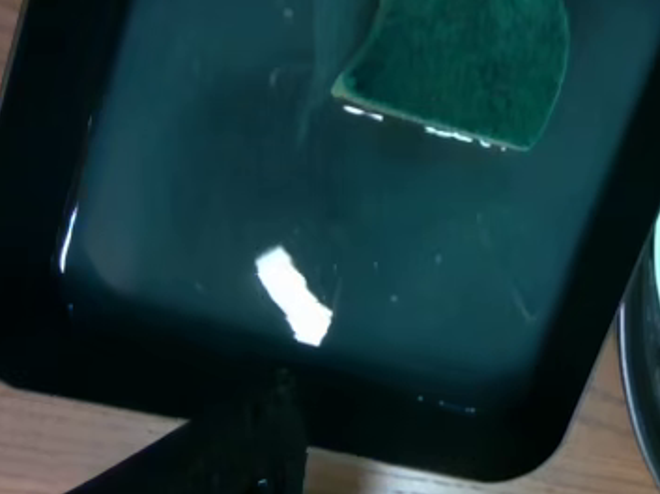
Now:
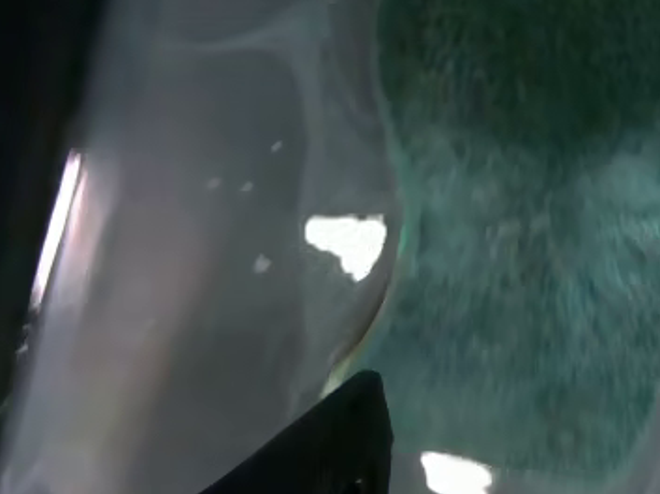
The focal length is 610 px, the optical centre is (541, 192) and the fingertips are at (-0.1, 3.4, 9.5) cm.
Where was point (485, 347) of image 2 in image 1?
[445, 28]
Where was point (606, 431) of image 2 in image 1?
[527, 101]
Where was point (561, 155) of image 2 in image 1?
out of view
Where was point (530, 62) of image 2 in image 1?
out of view
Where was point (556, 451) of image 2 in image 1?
[494, 112]
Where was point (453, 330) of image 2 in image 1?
[423, 21]
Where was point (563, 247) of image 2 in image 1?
out of view
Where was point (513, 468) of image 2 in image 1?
[466, 126]
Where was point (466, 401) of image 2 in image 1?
[432, 72]
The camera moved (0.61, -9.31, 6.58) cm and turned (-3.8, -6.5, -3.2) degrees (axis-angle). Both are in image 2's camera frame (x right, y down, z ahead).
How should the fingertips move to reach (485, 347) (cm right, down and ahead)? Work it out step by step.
Match in image 1: (445, 28)
Lens distortion: small
Without the rotation = (445, 28) rotated by (3.8, 6.5, 3.2) degrees = (524, -18)
Parallax in y = -18 − 347 = -365 px
Pixels from centre = -18 − 192 = -210 px
Depth = (focal length × move down − pixels from centre × move ahead) ÷ parallax = (610 × (-9.31) − (-210) × 6.58) ÷ (-365) = (-5679.1 − (-1381.8)) ÷ (-365) = -4297.3 ÷ (-365) = 11.8 cm
Right of the camera = (x − centre x) × depth ÷ focal length = (485 − 541) × 11.8 ÷ 610 = -1.1 cm
Down from the camera = (y − centre y) × depth ÷ focal length = (347 − 192) × 11.8 ÷ 610 = 3.0 cm
Offset = (right, down, depth) − fingertips = (-1.1, 3.0, 11.8) − (-0.1, 3.4, 9.5) = (-1.0, -0.4, 2.3) cm
Between the fingers? no
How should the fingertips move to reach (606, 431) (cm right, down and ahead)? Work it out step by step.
Match in image 1: (527, 101)
Lens distortion: small
Without the rotation = (527, 101) rotated by (3.8, 6.5, 3.2) degrees = (603, 60)
Parallax in y = 60 − 431 = -371 px
Pixels from centre = 60 − 192 = -132 px
Depth = (focal length × move down − pixels from centre × move ahead) ÷ parallax = (610 × (-9.31) − (-132) × 6.58) ÷ (-371) = (-5679.1 − (-868.56)) ÷ (-371) = -4810.54 ÷ (-371) = 13.0 cm
Right of the camera = (x − centre x) × depth ÷ focal length = (606 − 541) × 13.0 ÷ 610 = 1.4 cm
Down from the camera = (y − centre y) × depth ÷ focal length = (431 − 192) × 13.0 ÷ 610 = 5.1 cm
Offset = (right, down, depth) − fingertips = (1.4, 5.1, 13.0) − (-0.1, 3.4, 9.5) = (1.5, 1.7, 3.5) cm
Between the fingers? no
